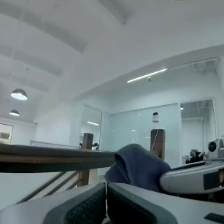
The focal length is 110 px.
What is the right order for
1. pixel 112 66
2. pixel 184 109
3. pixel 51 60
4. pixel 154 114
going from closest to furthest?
pixel 154 114
pixel 112 66
pixel 51 60
pixel 184 109

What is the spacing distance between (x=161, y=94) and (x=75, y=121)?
10.770ft

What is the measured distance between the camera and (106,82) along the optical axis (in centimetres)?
245.6

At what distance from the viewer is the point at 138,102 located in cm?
455.5

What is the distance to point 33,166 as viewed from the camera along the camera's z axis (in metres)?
0.25

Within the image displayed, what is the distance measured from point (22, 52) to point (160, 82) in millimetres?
5376

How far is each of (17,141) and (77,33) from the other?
7123mm

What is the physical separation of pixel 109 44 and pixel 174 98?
9.055 feet

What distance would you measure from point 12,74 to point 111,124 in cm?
539.1

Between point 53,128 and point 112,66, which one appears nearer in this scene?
point 112,66

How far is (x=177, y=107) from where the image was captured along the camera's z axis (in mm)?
3541

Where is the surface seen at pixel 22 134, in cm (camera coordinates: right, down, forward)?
(-592.9, 130.5, 594.3)

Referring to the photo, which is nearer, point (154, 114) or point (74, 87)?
point (154, 114)

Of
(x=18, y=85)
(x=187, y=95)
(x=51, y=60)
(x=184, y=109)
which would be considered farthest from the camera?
(x=184, y=109)

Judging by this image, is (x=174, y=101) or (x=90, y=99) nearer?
(x=174, y=101)

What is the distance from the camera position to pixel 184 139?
619.0 centimetres

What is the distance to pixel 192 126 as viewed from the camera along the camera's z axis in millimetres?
6124

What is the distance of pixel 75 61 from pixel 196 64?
443.5 centimetres

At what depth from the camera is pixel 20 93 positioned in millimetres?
3238

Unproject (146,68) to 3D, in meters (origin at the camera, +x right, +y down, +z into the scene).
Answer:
(0.621, -0.797, 1.957)

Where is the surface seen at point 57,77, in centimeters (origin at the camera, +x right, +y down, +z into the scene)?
(-256.1, -169.7, 488.4)

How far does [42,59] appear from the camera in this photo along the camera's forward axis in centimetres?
385.6

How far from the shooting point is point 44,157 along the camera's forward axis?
0.28 metres
